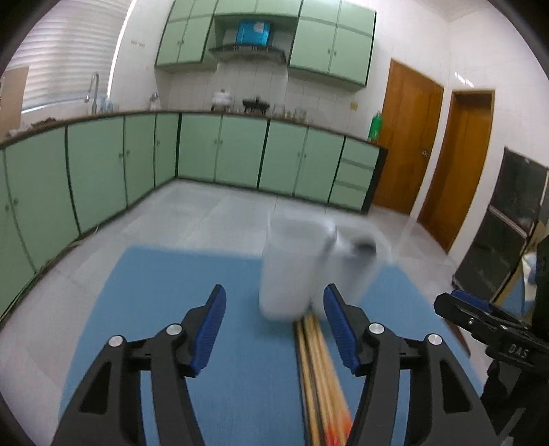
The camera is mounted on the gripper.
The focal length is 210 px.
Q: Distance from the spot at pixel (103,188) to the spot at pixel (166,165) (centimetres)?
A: about 88.5 cm
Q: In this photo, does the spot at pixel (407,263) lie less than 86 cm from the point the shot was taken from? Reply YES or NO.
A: NO
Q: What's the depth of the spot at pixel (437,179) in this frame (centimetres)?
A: about 211.5 cm
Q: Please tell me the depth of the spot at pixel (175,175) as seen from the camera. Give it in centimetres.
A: about 207.8 cm
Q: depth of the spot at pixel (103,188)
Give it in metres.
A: about 1.023 m
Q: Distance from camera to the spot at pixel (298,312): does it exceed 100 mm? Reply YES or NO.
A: YES
